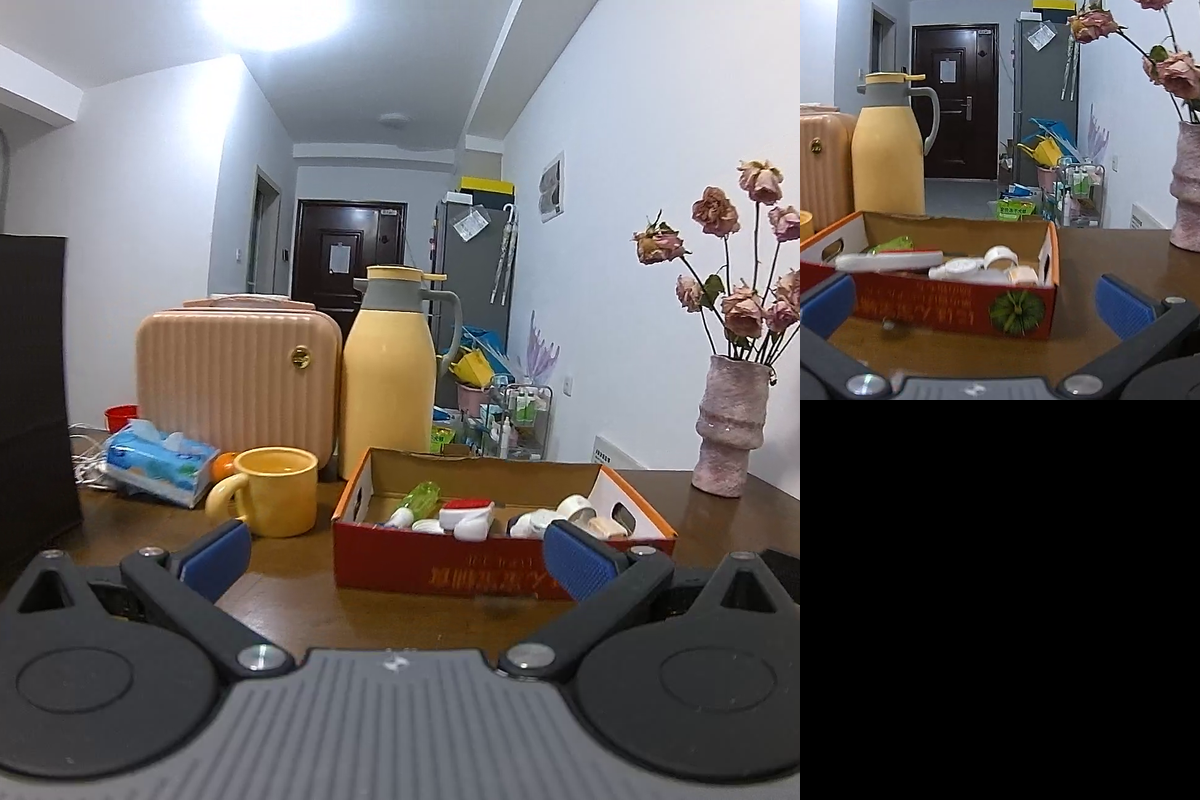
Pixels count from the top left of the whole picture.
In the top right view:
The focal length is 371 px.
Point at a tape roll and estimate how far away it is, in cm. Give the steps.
Pixel: (1001, 254)
Opposite edges: (983, 258), (1016, 254)
Size in the image = sqrt((1016 - 983)^2 + (258 - 254)^2) = 33 px
Real size: about 4.4 cm
Depth = focal length * real size / size in the image = 371 * 4.4 / 33 = 49.5 cm
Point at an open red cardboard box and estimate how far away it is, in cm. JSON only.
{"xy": [926, 309], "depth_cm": 38.6}
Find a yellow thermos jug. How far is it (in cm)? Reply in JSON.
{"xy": [889, 153], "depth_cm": 64.2}
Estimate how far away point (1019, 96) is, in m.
3.097
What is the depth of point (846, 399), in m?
0.052
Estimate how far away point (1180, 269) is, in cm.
54.1
